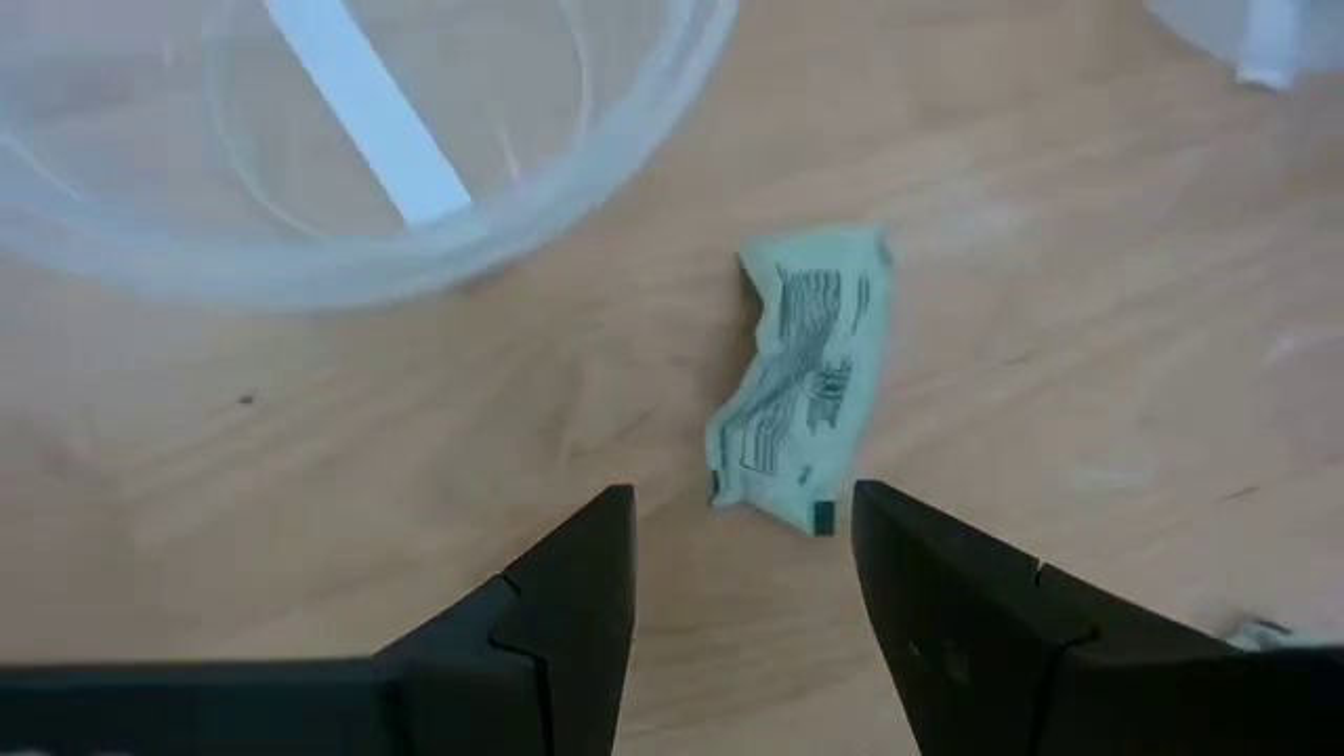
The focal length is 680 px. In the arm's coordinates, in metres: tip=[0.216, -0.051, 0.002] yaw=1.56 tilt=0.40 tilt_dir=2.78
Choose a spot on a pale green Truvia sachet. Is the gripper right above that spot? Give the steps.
Pale green Truvia sachet: pixel (782, 437)
Going straight down, the gripper lands at: (723, 493)
Error right in the image ≈ 0.011 m
Error up in the image ≈ 0.010 m
Image right, in the arm's axes = (cos(yaw), sin(yaw)) = (cos(1.56), sin(1.56)) = (0.011, 1.000)
Image up, in the arm's axes = (-sin(yaw), cos(yaw)) = (-1.000, 0.011)
Move = error right × image right + error up × image up = 0.011 × (0.011, 1.000) + 0.010 × (-1.000, 0.011) = (-0.010, 0.011) m
Goal = tip + move = (0.216, -0.051) + (-0.010, 0.011) = (0.206, -0.040) m
Length of the move = √((-0.010)² + 0.011²) = 0.015 m
Lined up (within 0.02 m)? 0.015 < 0.02, so yes
